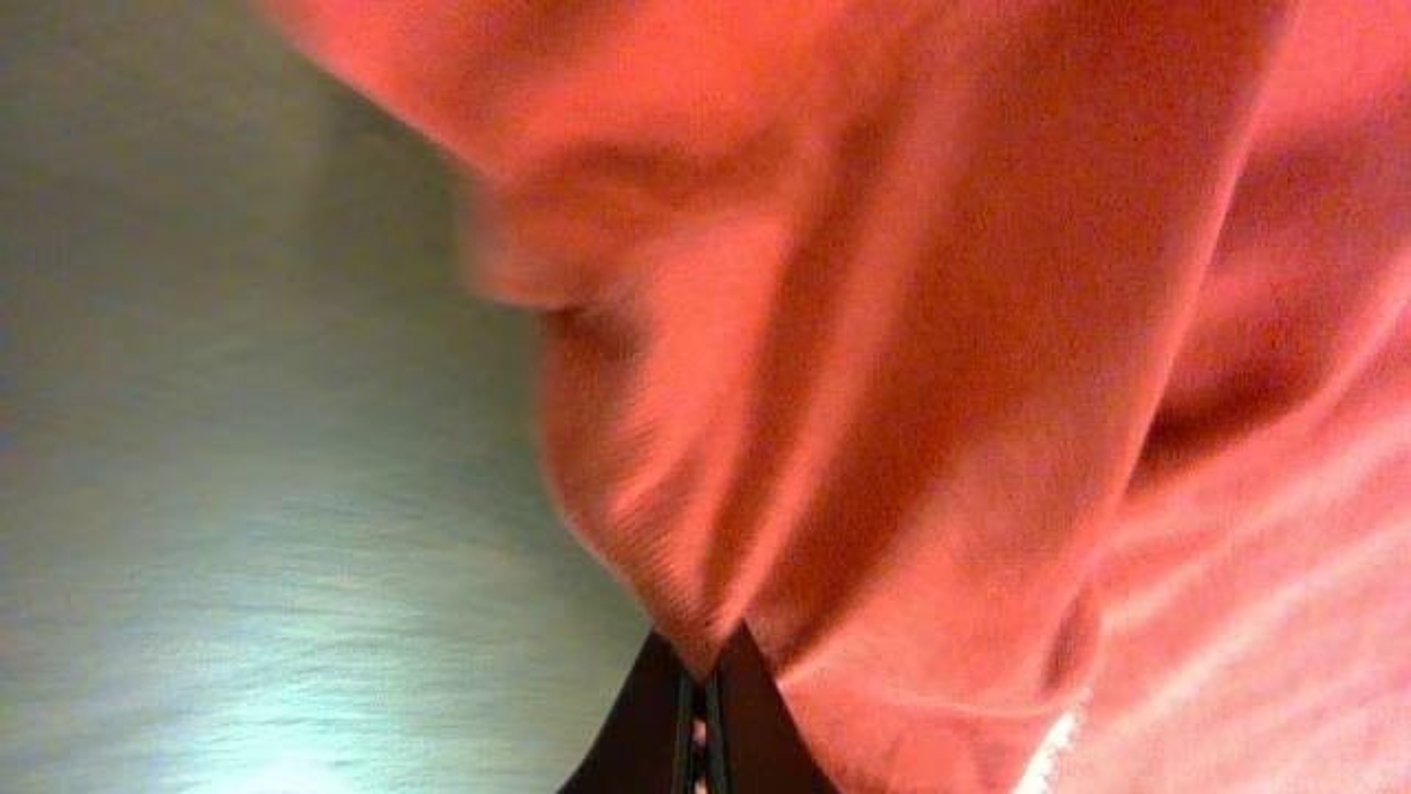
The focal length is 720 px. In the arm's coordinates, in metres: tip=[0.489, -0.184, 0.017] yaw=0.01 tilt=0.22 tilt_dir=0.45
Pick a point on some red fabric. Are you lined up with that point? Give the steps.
Red fabric: at (957, 256)
Where the gripper would land: (673, 554)
Offset right in the image: about 0.041 m
Offset up in the image: about 0.049 m
Image right, in the arm's axes = (cos(yaw), sin(yaw)) = (cos(0.01), sin(0.01)) = (1.000, 0.010)
Image up, in the arm's axes = (-sin(yaw), cos(yaw)) = (-0.010, 1.000)
Move = offset right * image right + offset up * image up = 0.041 * (1.000, 0.010) + 0.049 * (-0.010, 1.000) = (0.041, 0.049) m
New position = tip + move = (0.489, -0.184) + (0.041, 0.049) = (0.530, -0.135) m
Length of the move = sqrt(0.041^2 + 0.049^2) = 0.064 m
Lined up (within 0.02 m)? 0.064 >= 0.02, so no
